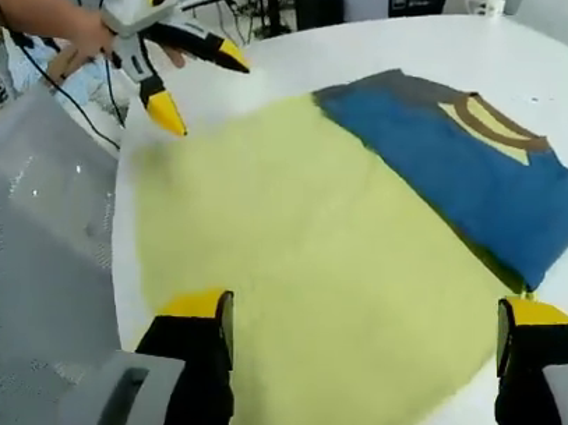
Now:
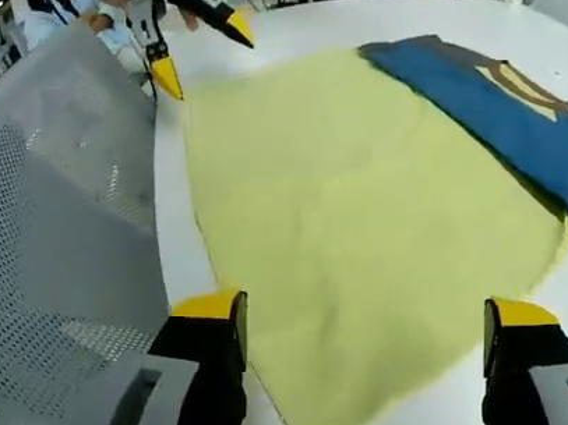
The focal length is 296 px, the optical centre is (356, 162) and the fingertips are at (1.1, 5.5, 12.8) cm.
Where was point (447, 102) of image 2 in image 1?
[398, 158]
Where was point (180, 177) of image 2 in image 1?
[133, 247]
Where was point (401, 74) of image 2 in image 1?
[352, 125]
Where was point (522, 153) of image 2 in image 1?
[478, 217]
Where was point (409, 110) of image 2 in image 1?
[359, 167]
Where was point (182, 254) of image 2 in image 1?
[135, 327]
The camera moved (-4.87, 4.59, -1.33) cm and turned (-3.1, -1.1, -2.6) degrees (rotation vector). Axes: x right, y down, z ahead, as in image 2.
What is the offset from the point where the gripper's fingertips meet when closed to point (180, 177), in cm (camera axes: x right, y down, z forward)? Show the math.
Match in image 1: (133, 247)
Lens distortion: too large to triangulate
Depth by eye ≈ 22.1 cm
Right of the camera ≈ -15.0 cm
Down from the camera ≈ 1.3 cm
From the fingertips = (right, down, depth) - fingertips = (-15.0, 1.3, 22.1) - (1.1, 5.5, 12.8) = (-16.1, -4.2, 9.3) cm
Would closing now pinch that exact spot? no
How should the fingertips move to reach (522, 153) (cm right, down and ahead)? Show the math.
Match in image 1: (478, 217)
Lens distortion: too large to triangulate
Depth by eye ≈ 24.6 cm
Right of the camera ≈ 15.5 cm
Down from the camera ≈ -0.8 cm
From the fingertips = (right, down, depth) - fingertips = (15.5, -0.8, 24.6) - (1.1, 5.5, 12.8) = (14.4, -6.3, 11.8) cm
Would closing now pinch that exact spot? no
